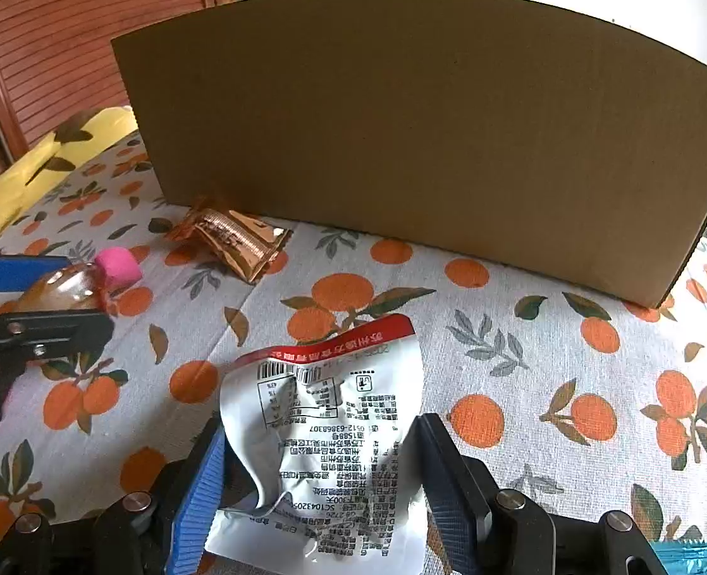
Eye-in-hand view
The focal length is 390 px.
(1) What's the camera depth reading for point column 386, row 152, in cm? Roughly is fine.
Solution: 16
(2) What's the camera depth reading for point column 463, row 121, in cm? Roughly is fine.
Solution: 14
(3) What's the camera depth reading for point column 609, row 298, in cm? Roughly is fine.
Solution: 16
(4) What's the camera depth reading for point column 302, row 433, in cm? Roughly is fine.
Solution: 10
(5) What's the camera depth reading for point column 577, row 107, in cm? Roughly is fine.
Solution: 11
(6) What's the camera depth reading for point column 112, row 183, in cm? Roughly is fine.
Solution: 28
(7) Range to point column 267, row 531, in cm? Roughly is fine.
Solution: 9
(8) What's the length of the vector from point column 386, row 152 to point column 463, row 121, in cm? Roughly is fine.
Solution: 4
